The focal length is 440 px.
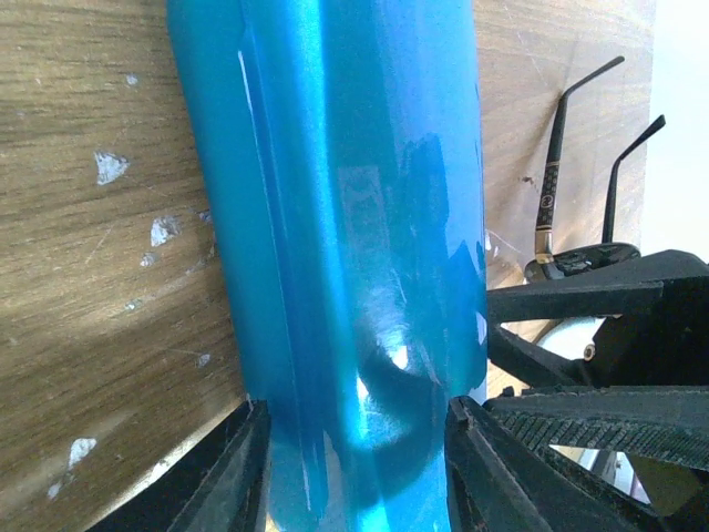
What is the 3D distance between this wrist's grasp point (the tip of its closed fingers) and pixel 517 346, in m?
0.07

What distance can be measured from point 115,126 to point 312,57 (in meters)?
0.04

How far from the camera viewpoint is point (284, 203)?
7.8cm

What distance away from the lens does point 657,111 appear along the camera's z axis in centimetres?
52.3

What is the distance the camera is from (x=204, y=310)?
96 mm

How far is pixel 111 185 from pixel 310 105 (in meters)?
0.04

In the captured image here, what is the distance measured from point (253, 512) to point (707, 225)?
647 millimetres

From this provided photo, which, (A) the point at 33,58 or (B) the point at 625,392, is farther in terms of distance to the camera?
(B) the point at 625,392

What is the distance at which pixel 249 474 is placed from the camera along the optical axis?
83 millimetres

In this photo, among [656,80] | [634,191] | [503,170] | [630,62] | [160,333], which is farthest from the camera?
[656,80]

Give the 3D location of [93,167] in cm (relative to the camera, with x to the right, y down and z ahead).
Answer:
(-4.6, -1.8, 7.7)

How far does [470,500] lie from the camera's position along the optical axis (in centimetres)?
8.1

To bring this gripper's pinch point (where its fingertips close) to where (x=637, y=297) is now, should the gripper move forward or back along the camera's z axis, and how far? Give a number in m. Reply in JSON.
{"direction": "forward", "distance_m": 0.034}

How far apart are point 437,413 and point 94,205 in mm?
83

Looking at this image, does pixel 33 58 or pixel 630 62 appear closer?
pixel 33 58

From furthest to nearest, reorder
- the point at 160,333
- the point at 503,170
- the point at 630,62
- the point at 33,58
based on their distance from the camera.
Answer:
the point at 630,62 → the point at 503,170 → the point at 160,333 → the point at 33,58

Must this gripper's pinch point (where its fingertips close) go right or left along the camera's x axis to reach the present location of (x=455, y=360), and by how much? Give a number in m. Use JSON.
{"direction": "right", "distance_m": 0.024}

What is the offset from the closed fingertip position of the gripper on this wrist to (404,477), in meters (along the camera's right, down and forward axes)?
(0.011, 0.012, 0.001)

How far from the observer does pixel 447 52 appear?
0.294 ft

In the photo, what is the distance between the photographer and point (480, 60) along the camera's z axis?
0.18 metres

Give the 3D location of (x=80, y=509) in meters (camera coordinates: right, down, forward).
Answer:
(-0.051, 0.045, 0.081)

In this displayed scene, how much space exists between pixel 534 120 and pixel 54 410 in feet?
0.78

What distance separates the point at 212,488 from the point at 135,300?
4.0 cm

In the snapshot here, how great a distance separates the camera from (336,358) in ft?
0.27

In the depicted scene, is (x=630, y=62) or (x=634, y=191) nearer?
(x=630, y=62)

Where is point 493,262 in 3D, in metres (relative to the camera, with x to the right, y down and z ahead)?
(0.067, -0.004, 0.207)

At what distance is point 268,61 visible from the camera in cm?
7.2
